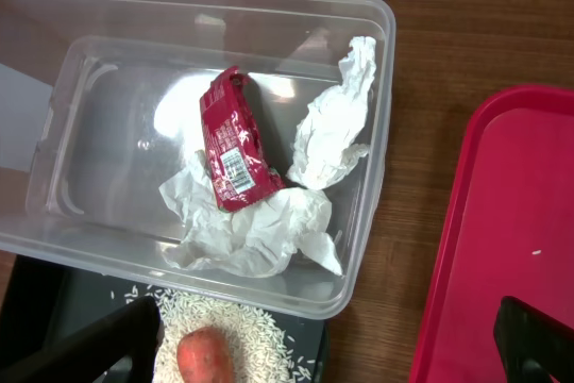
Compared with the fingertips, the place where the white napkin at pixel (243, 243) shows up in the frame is higher.
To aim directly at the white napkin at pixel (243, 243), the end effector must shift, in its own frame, down.
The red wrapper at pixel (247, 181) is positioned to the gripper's left.
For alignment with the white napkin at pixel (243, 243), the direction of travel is left.
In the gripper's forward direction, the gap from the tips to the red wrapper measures 169 mm.
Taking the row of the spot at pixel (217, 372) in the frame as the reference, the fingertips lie above it.
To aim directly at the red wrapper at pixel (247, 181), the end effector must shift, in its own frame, down.
